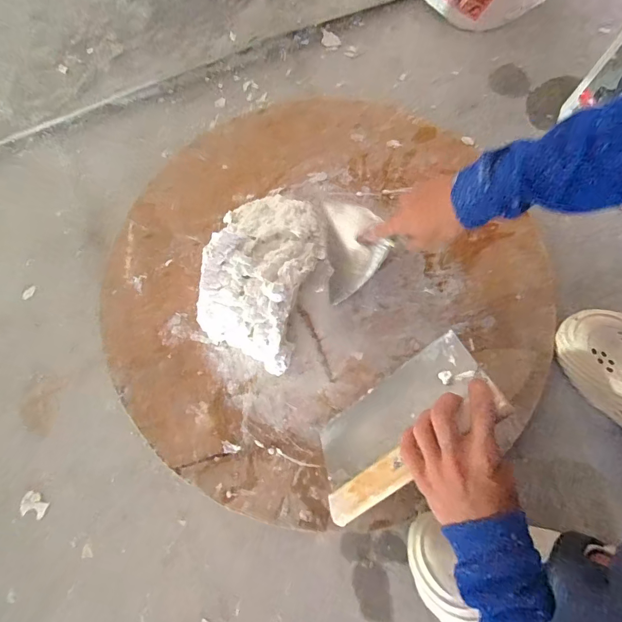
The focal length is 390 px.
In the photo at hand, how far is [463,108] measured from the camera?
633 millimetres

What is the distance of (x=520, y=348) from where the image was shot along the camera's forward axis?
1.651ft

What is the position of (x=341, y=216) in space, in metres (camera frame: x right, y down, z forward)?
(0.042, -0.129, 0.539)

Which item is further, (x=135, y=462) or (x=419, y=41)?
(x=419, y=41)

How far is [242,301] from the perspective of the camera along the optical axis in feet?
1.538

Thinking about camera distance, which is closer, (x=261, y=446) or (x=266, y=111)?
(x=261, y=446)

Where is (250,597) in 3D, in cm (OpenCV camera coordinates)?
(-7.0, 33.1, 45.5)

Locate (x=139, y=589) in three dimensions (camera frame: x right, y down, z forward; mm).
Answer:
(-201, 325, 460)

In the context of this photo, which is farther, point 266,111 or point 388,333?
point 266,111

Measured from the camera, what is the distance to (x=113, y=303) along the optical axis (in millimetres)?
533

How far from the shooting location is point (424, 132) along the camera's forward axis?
589 millimetres

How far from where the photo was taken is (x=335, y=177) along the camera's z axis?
22.69 inches

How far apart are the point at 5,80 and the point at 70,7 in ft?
0.558

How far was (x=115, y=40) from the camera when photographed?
655 millimetres

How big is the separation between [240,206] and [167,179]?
13.6 cm

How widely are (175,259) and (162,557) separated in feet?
1.227

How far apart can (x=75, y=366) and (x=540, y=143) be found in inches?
23.38

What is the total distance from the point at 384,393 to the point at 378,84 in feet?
1.661

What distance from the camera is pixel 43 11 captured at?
0.684 meters

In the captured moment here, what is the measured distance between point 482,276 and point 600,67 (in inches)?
11.85

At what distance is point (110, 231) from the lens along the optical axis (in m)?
0.580
